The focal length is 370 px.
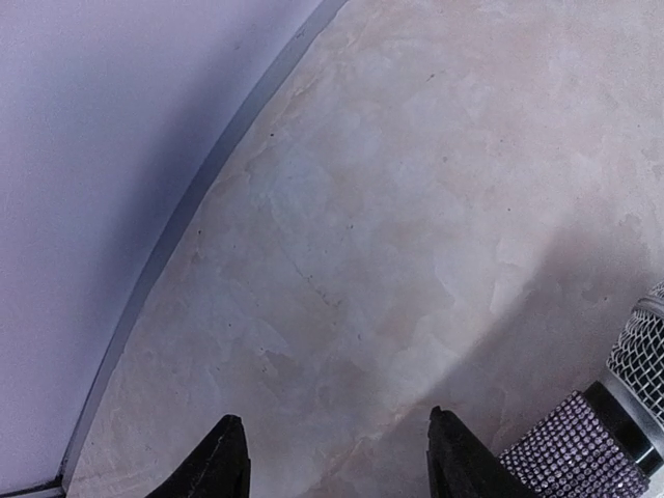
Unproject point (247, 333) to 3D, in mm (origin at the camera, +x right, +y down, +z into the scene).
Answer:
(-39, 38, 162)

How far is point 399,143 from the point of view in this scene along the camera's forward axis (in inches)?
5.60

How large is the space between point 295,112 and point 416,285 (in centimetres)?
10.0

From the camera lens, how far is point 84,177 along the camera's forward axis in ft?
0.53

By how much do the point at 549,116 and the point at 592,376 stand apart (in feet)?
0.32

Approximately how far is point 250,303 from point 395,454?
0.298ft

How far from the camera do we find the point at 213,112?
7.82 inches

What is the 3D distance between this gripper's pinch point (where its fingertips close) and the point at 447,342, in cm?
5.2

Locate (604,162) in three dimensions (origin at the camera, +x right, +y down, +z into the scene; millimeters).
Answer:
(99, -32, 106)

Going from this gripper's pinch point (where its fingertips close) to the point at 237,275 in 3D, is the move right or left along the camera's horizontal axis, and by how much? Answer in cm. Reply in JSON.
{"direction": "left", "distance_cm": 4.6}

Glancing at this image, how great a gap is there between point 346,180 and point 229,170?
6.6 cm

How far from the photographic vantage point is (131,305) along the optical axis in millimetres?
218

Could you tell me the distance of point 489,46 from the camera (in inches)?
5.11

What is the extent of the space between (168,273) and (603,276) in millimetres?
205

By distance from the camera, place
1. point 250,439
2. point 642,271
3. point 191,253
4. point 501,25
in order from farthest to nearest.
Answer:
1. point 191,253
2. point 250,439
3. point 501,25
4. point 642,271

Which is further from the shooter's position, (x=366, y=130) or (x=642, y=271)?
(x=366, y=130)

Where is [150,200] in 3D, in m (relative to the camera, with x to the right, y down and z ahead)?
(-0.111, -0.030, 0.204)

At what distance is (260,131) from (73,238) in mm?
126

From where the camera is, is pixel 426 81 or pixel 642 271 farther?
pixel 426 81

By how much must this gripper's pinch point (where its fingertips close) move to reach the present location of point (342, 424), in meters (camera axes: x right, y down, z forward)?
(0.003, 0.020, 0.042)

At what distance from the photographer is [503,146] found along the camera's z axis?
0.406 ft

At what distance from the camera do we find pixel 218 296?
17.2cm

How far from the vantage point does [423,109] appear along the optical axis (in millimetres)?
140

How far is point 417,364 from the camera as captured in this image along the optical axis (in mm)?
127

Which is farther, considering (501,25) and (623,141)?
(501,25)

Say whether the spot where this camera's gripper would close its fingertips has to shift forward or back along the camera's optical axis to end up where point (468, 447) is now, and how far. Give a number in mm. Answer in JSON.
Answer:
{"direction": "back", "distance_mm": 24}

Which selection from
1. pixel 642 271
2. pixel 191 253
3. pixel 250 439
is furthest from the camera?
pixel 191 253
